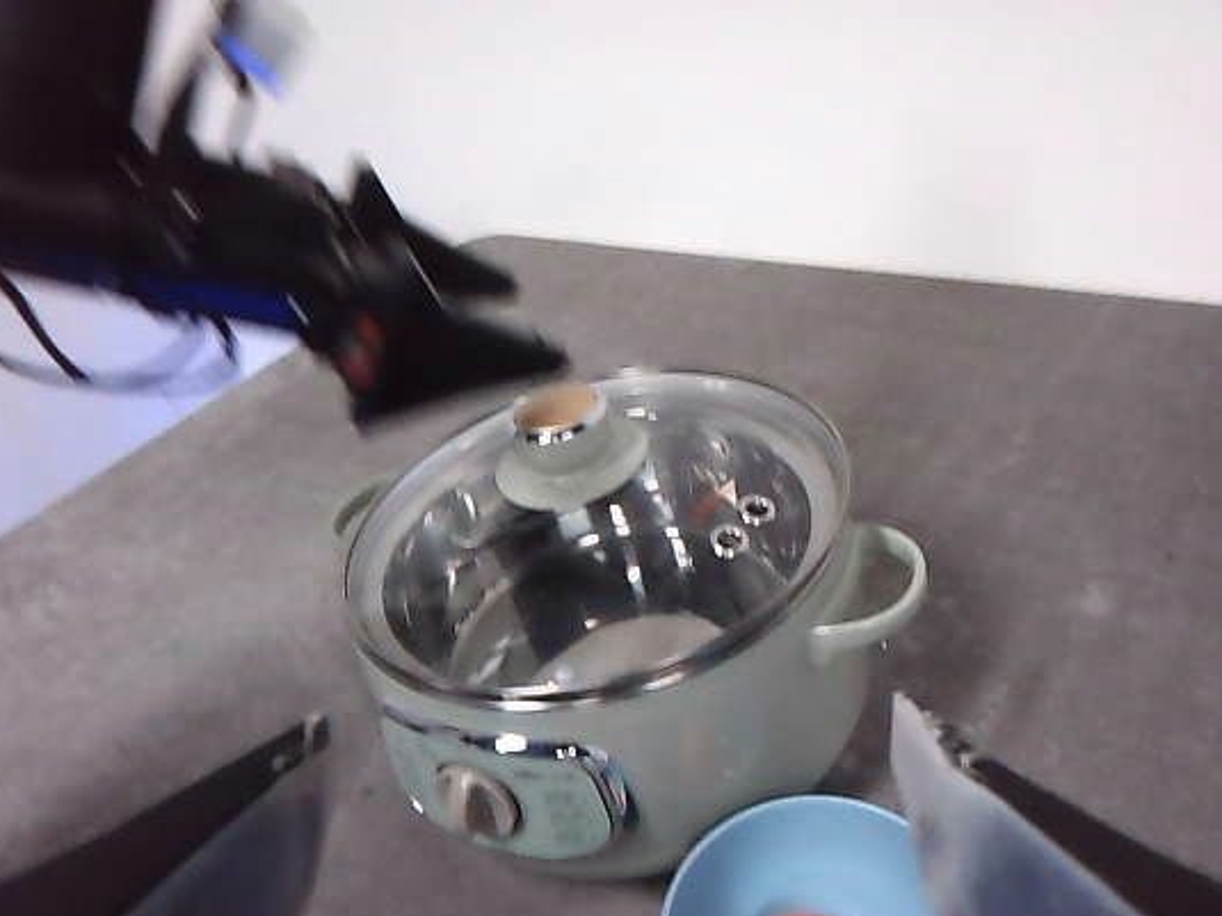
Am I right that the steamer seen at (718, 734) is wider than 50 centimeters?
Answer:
no
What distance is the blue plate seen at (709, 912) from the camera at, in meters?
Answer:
0.419
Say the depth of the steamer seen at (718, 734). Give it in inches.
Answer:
16.1
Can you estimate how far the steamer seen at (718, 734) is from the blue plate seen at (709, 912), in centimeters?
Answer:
7.5
